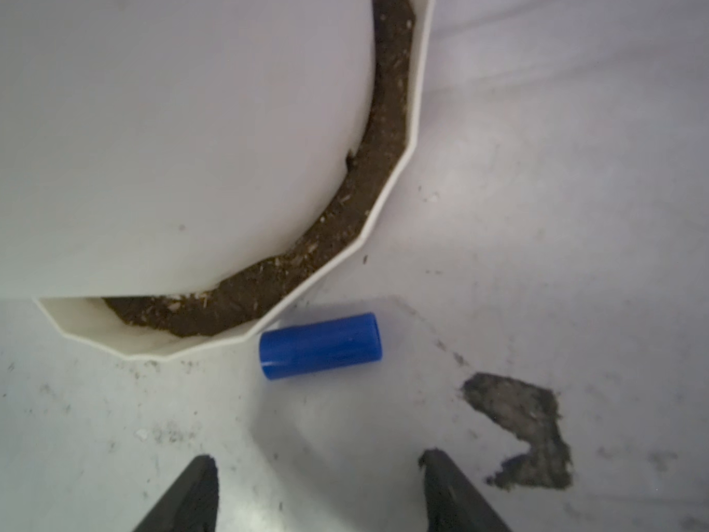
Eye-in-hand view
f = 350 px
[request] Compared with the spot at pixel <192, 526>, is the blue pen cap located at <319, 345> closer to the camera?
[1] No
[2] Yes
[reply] 1
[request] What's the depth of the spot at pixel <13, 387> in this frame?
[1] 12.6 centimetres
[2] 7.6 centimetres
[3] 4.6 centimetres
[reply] 1
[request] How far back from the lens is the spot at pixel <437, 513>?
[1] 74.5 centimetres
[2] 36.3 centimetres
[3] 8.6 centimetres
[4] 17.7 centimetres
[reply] 3
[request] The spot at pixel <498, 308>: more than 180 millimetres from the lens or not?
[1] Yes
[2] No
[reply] 2
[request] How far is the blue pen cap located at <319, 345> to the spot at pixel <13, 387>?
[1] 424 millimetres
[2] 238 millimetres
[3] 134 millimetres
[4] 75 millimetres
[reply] 3
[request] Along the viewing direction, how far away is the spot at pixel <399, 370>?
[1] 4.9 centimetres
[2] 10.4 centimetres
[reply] 2
